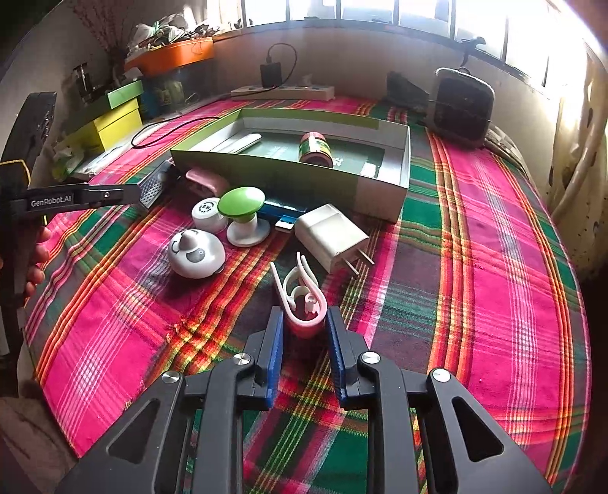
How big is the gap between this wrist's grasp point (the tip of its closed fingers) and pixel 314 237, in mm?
51

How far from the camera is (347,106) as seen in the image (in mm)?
401

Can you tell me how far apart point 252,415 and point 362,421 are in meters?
0.06

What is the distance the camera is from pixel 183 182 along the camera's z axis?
0.23 meters

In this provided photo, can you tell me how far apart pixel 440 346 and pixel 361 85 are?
59.2 centimetres

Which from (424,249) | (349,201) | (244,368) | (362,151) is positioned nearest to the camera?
(244,368)

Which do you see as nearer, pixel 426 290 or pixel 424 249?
pixel 426 290

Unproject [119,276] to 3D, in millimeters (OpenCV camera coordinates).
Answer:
(-152, 18, 149)

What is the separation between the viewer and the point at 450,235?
0.549ft

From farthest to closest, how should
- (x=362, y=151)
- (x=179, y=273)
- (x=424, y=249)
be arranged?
(x=362, y=151), (x=424, y=249), (x=179, y=273)

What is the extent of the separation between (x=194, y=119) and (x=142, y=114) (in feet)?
0.90

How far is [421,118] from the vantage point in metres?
0.39

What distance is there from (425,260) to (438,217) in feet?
0.19

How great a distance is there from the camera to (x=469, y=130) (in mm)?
279

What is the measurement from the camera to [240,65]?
503 mm

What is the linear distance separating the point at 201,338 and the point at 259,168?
0.459ft

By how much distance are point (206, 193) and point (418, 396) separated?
210mm

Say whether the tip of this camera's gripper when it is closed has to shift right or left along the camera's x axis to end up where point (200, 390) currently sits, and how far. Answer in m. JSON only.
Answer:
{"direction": "left", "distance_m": 0.035}

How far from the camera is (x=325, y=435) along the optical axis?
3.47 inches

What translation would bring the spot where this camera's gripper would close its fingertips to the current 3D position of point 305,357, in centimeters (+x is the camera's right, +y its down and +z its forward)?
(0.1, 1.7, -1.4)

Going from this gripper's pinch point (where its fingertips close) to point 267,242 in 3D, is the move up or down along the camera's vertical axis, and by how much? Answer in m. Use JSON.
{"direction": "up", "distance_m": 0.046}

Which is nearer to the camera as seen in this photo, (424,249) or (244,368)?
(244,368)

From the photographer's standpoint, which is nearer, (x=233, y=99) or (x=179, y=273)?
(x=179, y=273)

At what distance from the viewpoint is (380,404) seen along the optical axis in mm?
54

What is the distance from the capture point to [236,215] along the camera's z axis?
143 mm

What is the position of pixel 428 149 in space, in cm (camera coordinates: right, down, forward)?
(18.2, -15.3, 27.8)

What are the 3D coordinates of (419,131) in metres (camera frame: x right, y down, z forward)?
(0.203, -0.214, 0.328)
